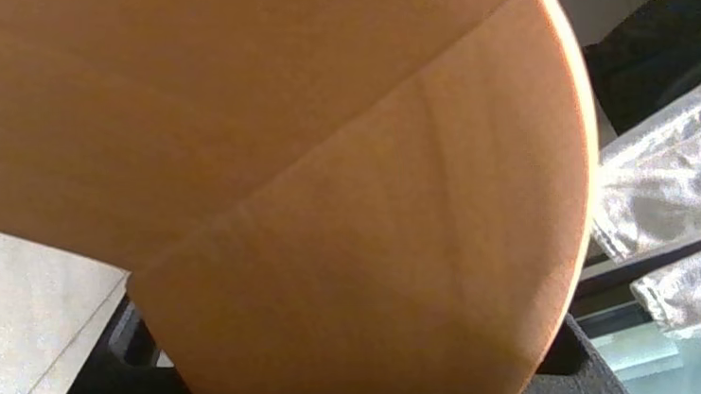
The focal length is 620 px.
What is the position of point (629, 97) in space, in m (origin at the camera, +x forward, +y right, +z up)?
(1.082, 0.453, 0.162)

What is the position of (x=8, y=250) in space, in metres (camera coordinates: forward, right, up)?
(1.486, -0.868, -0.136)

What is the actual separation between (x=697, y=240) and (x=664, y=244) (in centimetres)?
3.9

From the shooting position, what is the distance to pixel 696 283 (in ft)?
2.92

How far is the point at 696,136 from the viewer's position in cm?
81.6

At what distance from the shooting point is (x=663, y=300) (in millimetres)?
902

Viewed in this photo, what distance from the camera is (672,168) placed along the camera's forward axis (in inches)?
33.24

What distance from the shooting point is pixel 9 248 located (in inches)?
58.74

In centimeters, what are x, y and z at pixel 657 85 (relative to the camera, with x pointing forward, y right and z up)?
(105.0, 48.0, 17.6)

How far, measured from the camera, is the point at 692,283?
89.1 cm

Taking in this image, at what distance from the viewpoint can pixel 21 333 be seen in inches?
55.26

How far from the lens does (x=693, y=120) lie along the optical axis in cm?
79.8

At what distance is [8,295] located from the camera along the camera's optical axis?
4.668 ft
